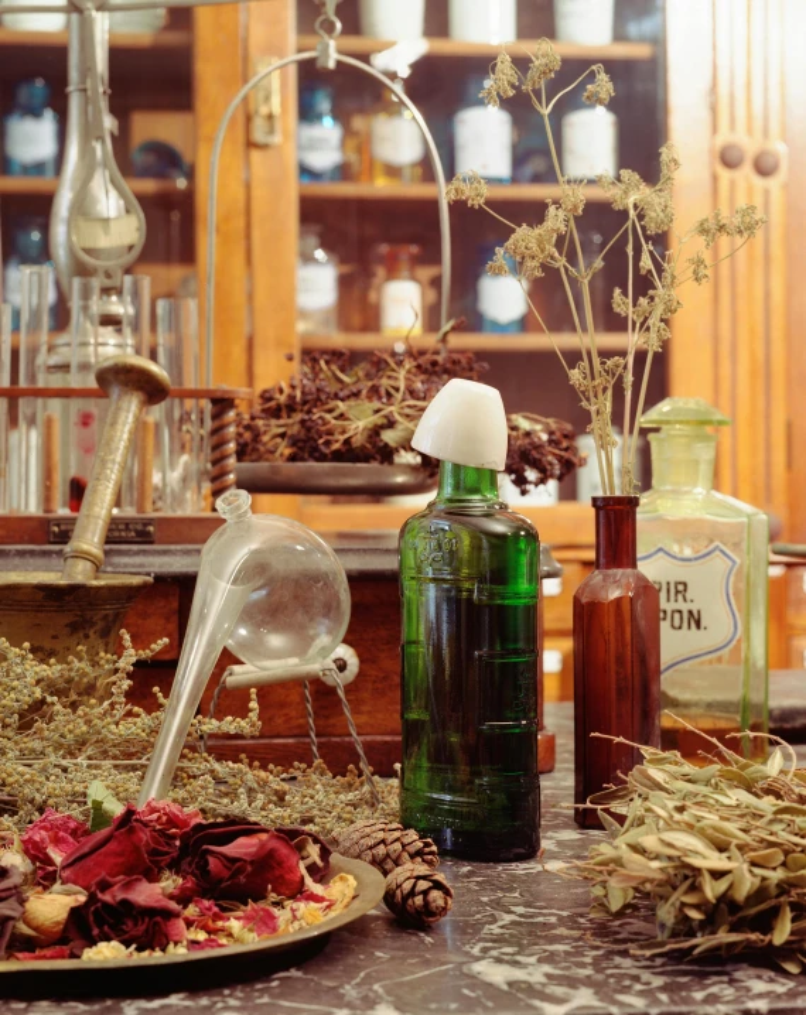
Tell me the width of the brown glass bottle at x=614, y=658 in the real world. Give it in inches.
2 in
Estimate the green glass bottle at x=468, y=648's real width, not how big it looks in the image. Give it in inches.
3 in
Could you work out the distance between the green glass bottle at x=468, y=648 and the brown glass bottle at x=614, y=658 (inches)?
4 in
